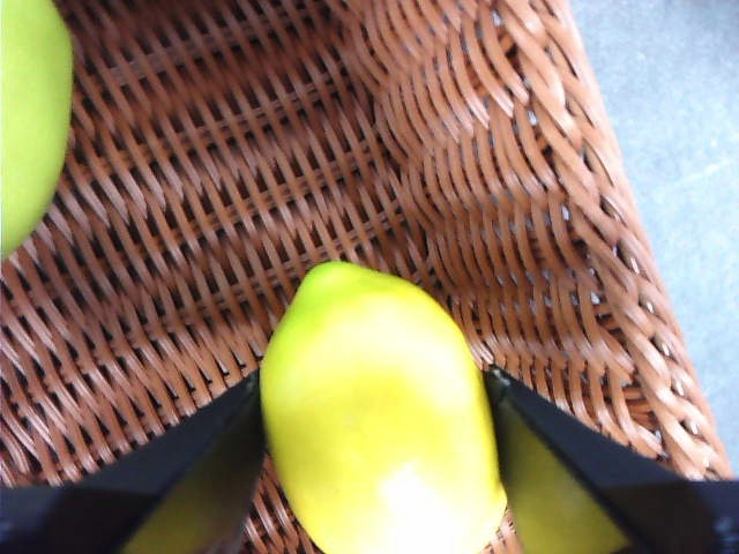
Judging by depth only, is the green apple at 29,114 nearer to the viewer than the brown wicker basket at 485,174?
Options: Yes | No
Yes
the depth at the yellow lemon at 381,427?
Options: 16.7 centimeters | 10.3 centimeters
10.3 centimeters
Point 342,54 and point 602,327: which one is nearer to the camera?
Options: point 342,54 | point 602,327
point 602,327
Who is nearer to the camera, point 59,89 or point 223,203?
Options: point 59,89 | point 223,203
point 59,89
Find the distance between point 65,450 and the camera.
Options: 9.4 centimeters | 15.5 centimeters | 41.8 centimeters | 25.4 centimeters
15.5 centimeters
Which one is more in the foreground, point 542,117 or point 109,74?
Options: point 542,117 | point 109,74
point 542,117
